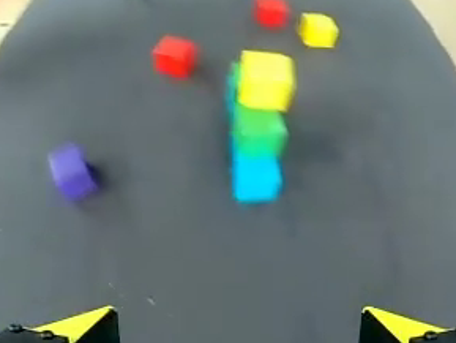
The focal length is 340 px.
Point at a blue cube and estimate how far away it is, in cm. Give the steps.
Location: (257, 179)
Edge pixels: (232, 178), (281, 178)
Size in the image = 281 - 232 = 49 px
Real size ≈ 3.6 cm
Depth = focal length × real size / size in the image = 340 × 3.6 / 49 = 25.0 cm
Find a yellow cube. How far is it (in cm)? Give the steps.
Location: (264, 73)
Edge pixels: (240, 78), (293, 83)
Size in the image = √((293 - 240)² + (83 - 78)²) = 53 px
Real size ≈ 3.6 cm
Depth = focal length × real size / size in the image = 340 × 3.6 / 53 = 23.1 cm
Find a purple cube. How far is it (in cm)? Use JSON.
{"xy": [74, 179], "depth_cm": 23.3}
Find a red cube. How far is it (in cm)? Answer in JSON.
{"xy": [270, 8], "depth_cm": 36.5}
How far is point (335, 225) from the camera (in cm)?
26.7
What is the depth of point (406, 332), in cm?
8.0
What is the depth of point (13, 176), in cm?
25.3
